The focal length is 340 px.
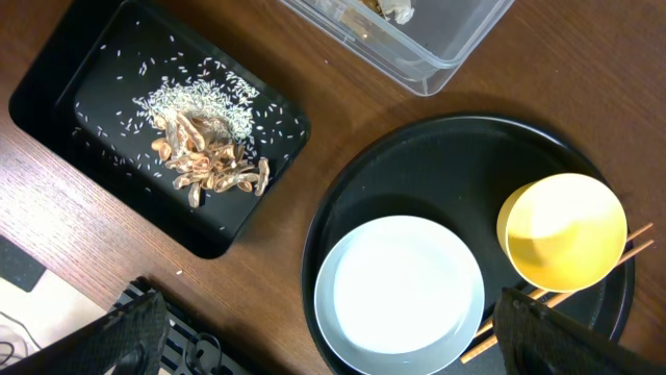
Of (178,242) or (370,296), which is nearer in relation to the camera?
(178,242)

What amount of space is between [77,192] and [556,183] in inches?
20.94

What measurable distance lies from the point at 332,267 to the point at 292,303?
0.068 m

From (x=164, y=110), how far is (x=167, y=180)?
0.078m

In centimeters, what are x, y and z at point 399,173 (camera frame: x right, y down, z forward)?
(7.2, -1.7, 38.1)

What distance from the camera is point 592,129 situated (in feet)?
1.241

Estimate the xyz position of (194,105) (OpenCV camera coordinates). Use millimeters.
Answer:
(-157, -92, 375)

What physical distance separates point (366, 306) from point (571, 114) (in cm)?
31.9

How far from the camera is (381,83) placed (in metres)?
0.377

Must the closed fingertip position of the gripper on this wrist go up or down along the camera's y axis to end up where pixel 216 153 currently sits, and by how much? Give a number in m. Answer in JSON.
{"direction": "up", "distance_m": 0.072}

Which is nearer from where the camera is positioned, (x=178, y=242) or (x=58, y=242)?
(x=178, y=242)

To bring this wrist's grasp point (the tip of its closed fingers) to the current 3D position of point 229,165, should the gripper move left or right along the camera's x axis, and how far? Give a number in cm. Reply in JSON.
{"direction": "left", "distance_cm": 11.5}

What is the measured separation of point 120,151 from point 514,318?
1.387 ft

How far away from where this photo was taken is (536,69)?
375mm

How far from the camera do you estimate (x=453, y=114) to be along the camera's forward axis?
0.361 meters

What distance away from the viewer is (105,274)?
39.5 centimetres

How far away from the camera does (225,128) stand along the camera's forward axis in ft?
1.234

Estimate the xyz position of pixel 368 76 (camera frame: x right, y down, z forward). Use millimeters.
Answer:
(38, -125, 377)

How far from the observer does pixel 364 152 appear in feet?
1.211

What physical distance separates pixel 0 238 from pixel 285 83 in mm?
380

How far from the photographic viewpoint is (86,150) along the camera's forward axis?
0.383 m

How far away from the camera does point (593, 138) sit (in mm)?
379

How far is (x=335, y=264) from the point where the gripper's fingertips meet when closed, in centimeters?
29.0

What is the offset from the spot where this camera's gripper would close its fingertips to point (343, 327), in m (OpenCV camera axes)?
(0.012, 0.128, 0.297)
